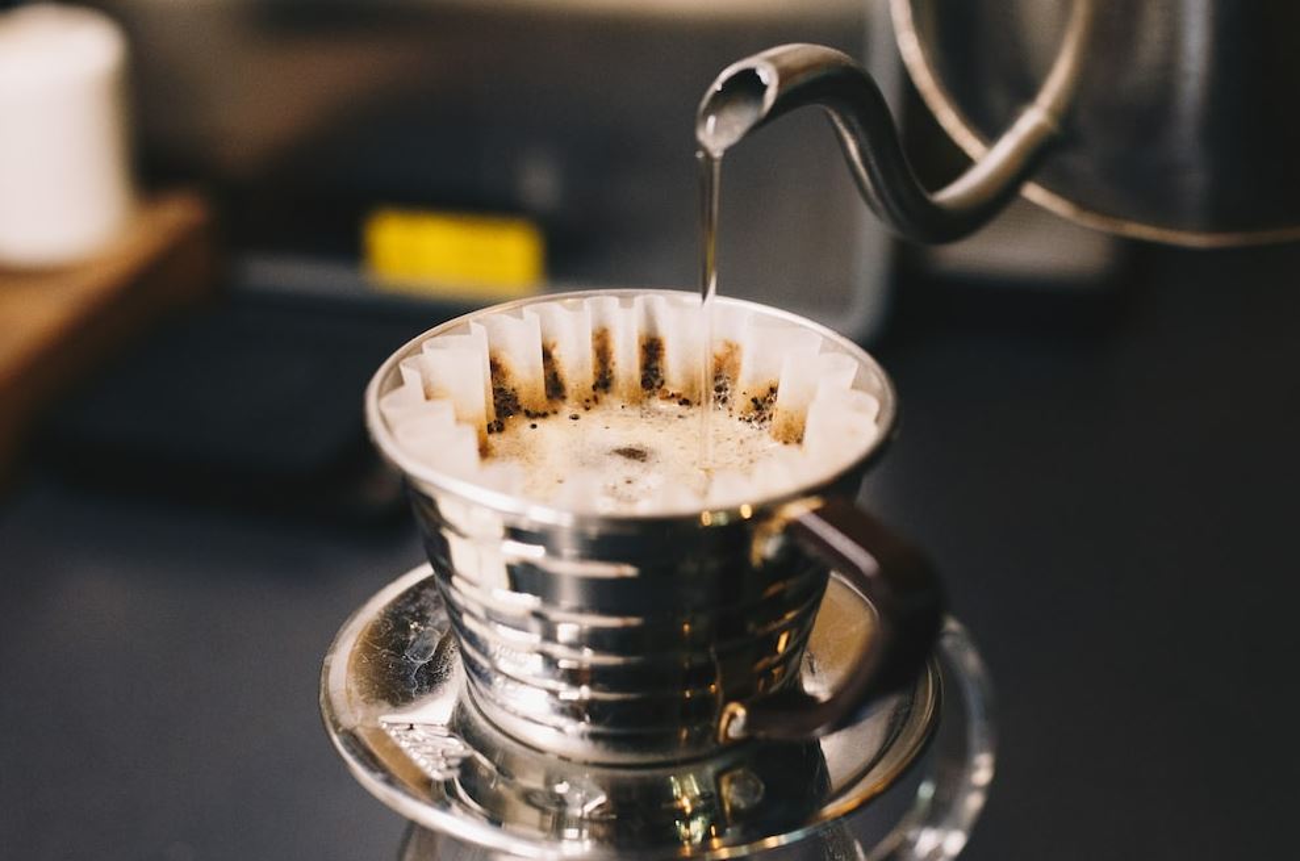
How much distance separates the camera from the white paper filter at pixel column 632, row 405 (m)? -> 0.466 meters
Give the depth of the dripper handle at pixel column 890, row 640 relative to the camera. Measure in m. -> 0.375 meters
Seen from the camera, which is farther off, the spot at column 412, row 710 or the spot at column 1252, row 34? -> the spot at column 1252, row 34
How far away does the spot at column 1229, row 63 sit from the point where this was shot (m)? -> 0.529 meters
Quick one: depth of the spot at column 1092, row 4 (m)? -> 0.527 meters
